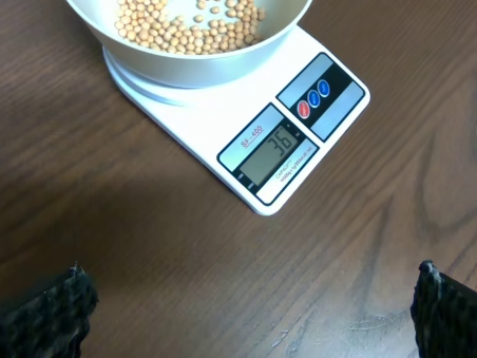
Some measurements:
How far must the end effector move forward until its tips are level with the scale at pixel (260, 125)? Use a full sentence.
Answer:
Depth-wise, along the approach, the scale lies in front of the fingers by 19.0 cm.
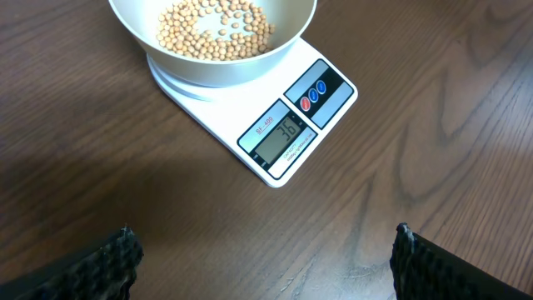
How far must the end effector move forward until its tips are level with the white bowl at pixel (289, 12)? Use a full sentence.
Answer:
Depth-wise, along the approach, the white bowl lies in front of the fingers by 21.8 cm.
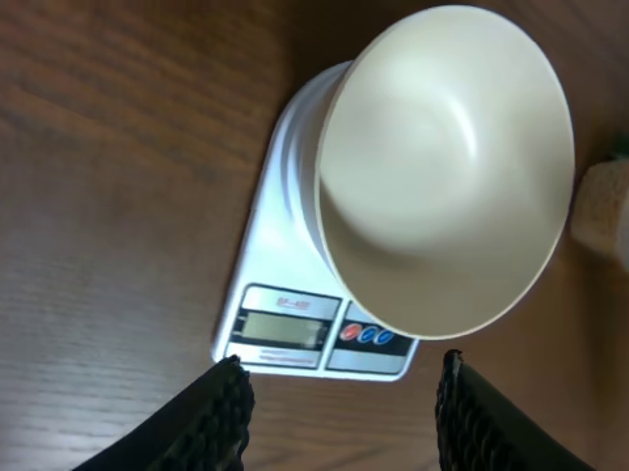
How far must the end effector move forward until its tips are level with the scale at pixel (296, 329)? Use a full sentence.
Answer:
Depth-wise, along the approach, the scale lies in front of the fingers by 15.4 cm.
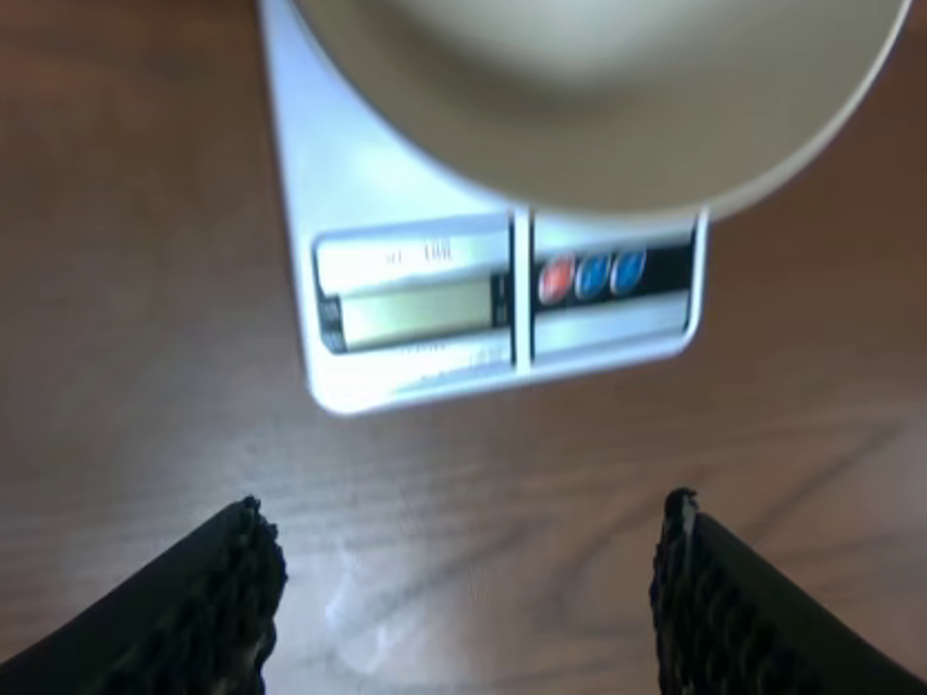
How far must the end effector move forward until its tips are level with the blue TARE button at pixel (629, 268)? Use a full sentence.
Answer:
Depth-wise, along the approach, the blue TARE button at pixel (629, 268) lies in front of the fingers by 17.0 cm.
